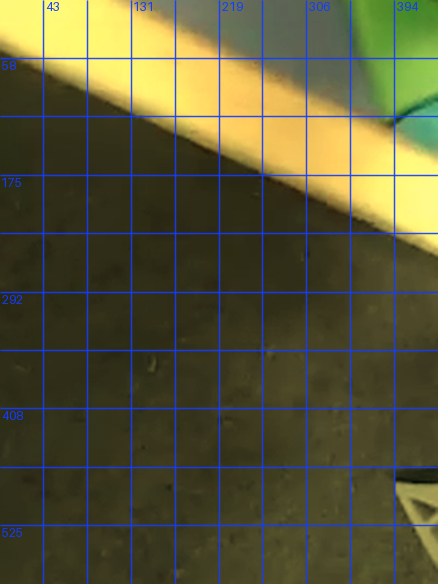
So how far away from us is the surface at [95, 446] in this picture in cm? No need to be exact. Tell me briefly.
Around 15 centimeters.
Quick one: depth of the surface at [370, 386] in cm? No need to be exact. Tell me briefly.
Somewhere near 16 centimeters.
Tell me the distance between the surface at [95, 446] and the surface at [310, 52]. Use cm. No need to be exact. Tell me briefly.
Around 7 centimeters.
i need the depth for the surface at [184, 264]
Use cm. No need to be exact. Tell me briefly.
The depth is 15 centimeters.
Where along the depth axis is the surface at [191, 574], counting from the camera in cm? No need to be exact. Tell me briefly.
It's 16 centimeters away.
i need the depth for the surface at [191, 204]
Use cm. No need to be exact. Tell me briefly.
Maybe 15 centimeters.
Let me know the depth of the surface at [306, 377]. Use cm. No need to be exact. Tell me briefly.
15 centimeters, roughly.
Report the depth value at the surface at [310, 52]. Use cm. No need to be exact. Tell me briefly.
I'd estimate 15 centimeters.
